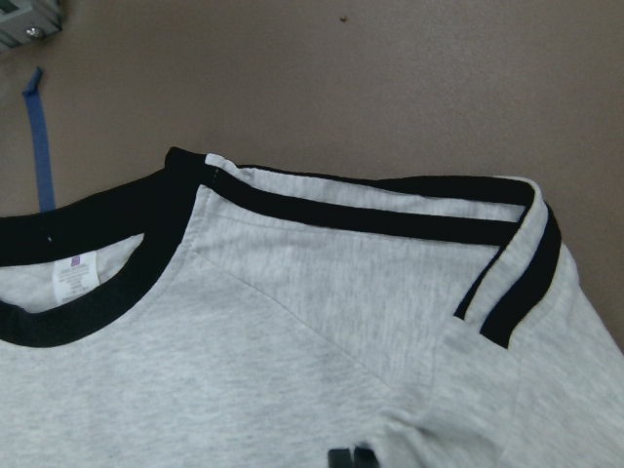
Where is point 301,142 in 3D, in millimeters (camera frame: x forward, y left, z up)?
(232, 6, 46)

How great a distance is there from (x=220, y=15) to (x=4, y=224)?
0.170 m

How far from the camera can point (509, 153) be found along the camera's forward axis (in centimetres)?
21.1

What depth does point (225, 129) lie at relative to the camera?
24.1 centimetres

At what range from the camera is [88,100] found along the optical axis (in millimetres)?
260

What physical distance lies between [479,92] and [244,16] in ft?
0.436

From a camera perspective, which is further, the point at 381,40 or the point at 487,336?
the point at 381,40

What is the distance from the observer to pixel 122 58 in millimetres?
260

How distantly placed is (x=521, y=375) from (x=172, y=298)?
0.540 feet

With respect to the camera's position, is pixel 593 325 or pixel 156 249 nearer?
pixel 593 325

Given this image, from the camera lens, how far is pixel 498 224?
0.204 meters

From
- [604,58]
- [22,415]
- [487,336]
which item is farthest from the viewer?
[22,415]

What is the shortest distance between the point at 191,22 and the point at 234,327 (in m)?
0.171

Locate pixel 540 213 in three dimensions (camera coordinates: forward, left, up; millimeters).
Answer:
(196, -99, 8)

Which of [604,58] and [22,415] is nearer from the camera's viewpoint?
[604,58]

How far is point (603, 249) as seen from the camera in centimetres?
19.7

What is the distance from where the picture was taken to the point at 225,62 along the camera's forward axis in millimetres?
247

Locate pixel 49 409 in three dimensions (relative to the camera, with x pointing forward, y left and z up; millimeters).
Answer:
(233, 137, -92)

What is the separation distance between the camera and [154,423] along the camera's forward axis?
222mm

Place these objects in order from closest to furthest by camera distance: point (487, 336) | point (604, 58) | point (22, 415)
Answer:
1. point (487, 336)
2. point (604, 58)
3. point (22, 415)

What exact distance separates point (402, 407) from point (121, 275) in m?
0.154

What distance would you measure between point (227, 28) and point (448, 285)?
0.181m

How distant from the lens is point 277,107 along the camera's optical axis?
237mm
